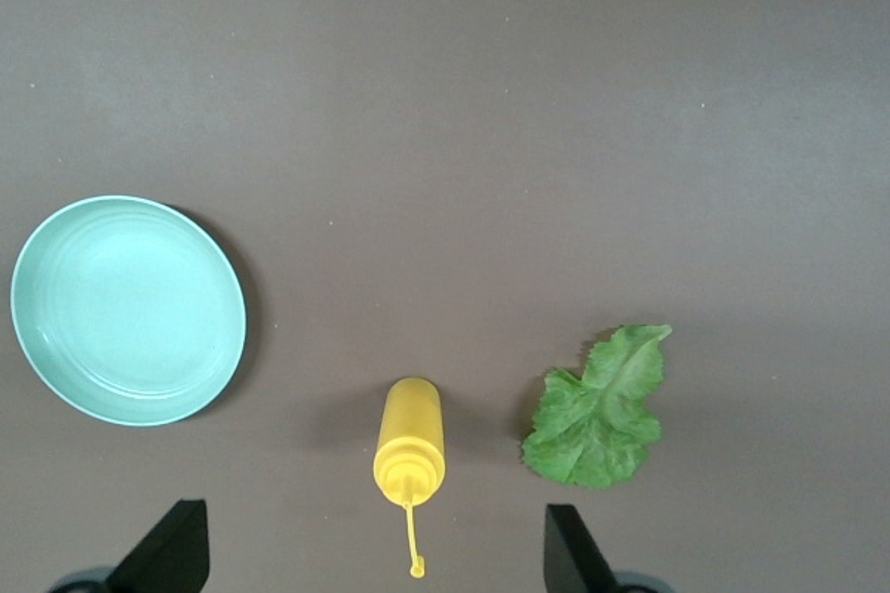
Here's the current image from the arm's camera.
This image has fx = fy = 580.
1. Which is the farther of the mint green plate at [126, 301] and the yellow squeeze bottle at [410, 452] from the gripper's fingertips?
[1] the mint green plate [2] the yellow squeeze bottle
[1] the mint green plate
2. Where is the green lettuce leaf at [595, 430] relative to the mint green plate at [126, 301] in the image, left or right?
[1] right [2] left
[1] right
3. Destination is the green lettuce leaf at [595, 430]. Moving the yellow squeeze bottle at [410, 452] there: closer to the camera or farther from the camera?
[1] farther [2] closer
[1] farther
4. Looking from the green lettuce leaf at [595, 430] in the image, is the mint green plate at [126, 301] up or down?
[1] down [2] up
[2] up
